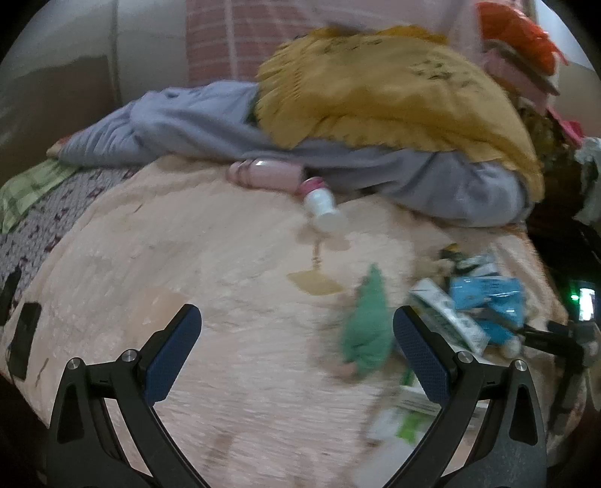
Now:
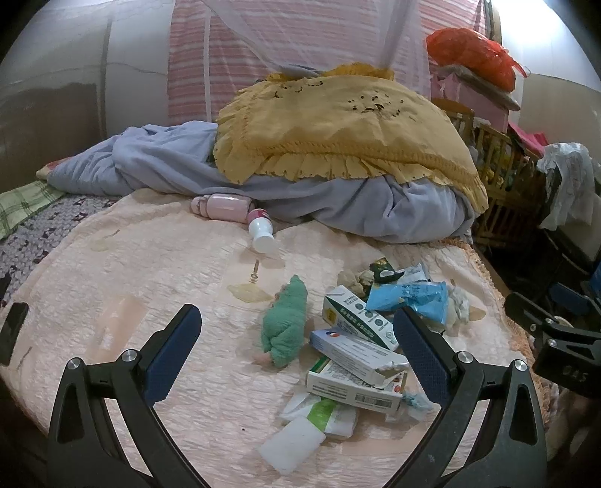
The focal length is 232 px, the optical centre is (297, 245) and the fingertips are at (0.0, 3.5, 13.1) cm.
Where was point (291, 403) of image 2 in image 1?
[378, 419]
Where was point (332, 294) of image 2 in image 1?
[418, 289]
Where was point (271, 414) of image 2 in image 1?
[355, 433]
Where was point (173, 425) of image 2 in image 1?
[239, 456]
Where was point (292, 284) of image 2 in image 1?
[373, 276]
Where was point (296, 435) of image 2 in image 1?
[394, 459]
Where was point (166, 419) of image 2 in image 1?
[229, 450]
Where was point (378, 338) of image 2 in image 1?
[464, 341]
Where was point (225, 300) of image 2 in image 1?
[286, 293]
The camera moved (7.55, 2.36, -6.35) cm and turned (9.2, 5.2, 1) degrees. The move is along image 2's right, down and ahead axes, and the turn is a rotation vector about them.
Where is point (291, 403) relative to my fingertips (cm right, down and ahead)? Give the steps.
Match in image 1: (378, 419)
Lens distortion: too large to triangulate
Depth by eye ~ 21.1 cm
Right of the camera ~ -0.7 cm
Down from the camera ~ 17.3 cm
From the fingertips = (right, down, depth) - fingertips = (-0.7, 17.3, 21.1) - (0.0, 3.5, 13.1) = (-0.7, 13.8, 8.0) cm
Between the fingers? no
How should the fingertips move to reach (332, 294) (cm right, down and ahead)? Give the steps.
Match in image 1: (418, 289)
Lens distortion: too large to triangulate
Depth by eye ~ 31.0 cm
Right of the camera ~ 4.8 cm
Down from the camera ~ 6.7 cm
From the fingertips = (right, down, depth) - fingertips = (4.8, 6.7, 31.0) - (0.0, 3.5, 13.1) = (4.8, 3.2, 17.9) cm
Between the fingers? no
